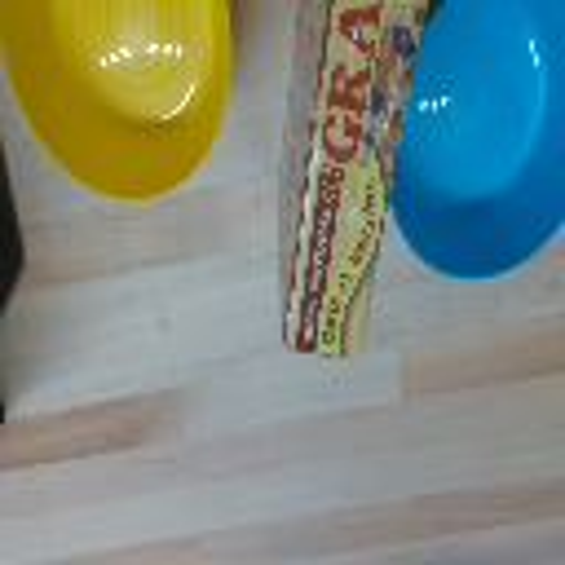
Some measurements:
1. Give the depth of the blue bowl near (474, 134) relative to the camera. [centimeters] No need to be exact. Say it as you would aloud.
Thirty-four centimetres.
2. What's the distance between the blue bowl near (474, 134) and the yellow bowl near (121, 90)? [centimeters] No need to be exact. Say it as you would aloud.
Twenty-one centimetres.
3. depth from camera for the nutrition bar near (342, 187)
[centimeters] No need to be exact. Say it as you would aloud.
Twenty-two centimetres.
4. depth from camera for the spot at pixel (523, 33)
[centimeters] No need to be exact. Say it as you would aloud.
Thirty-two centimetres.
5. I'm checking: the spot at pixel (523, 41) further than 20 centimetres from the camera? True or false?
True.
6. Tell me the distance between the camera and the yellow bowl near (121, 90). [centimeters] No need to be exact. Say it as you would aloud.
Thirty-two centimetres.
